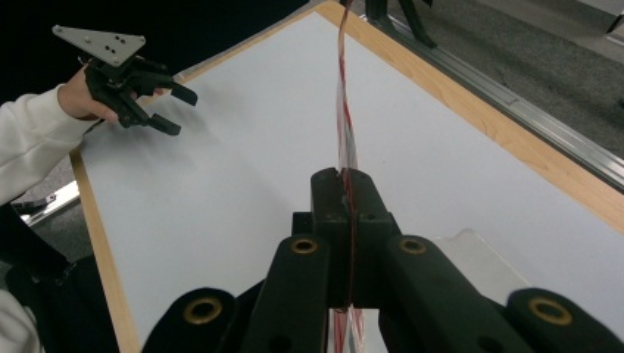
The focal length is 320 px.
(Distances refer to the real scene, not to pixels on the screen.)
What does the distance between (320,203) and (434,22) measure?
1.714 meters

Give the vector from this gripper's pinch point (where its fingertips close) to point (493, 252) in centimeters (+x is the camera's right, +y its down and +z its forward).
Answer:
(15.1, 6.0, 16.7)

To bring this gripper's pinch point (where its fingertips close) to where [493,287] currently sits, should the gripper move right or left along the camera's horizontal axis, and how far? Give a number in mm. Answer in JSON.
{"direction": "right", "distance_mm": 149}

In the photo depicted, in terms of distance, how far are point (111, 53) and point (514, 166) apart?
20.73 inches

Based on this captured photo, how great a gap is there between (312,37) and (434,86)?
238 mm

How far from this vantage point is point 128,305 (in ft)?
1.281

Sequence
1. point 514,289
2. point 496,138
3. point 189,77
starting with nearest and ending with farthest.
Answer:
1. point 514,289
2. point 496,138
3. point 189,77

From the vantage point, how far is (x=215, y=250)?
407 millimetres

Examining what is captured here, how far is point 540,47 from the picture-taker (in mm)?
1343

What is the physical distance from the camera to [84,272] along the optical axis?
0.536 m

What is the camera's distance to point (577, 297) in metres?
0.324

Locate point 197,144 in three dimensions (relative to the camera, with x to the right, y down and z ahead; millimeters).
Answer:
(-177, -49, 499)

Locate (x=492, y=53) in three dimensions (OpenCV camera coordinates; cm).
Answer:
(78.1, -52.9, 137.1)

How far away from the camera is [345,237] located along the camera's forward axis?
0.081 meters

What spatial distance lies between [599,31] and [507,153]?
144.5cm

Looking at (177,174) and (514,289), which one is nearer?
(514,289)

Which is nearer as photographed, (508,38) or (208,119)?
(208,119)

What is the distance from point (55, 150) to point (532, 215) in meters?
0.675

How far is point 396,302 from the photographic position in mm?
66

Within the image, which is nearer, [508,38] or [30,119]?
[30,119]

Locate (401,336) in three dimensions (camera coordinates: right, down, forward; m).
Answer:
(0.018, 0.032, 0.063)

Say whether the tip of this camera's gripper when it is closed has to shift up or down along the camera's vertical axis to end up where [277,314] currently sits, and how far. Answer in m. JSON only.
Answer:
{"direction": "down", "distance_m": 0.016}

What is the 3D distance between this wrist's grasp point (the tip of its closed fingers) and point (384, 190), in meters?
0.315

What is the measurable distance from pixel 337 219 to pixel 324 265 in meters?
0.017

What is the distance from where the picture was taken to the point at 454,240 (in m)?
0.303

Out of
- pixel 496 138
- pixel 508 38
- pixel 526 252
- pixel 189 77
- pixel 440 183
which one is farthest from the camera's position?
pixel 508 38

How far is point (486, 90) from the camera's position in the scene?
50.02 inches
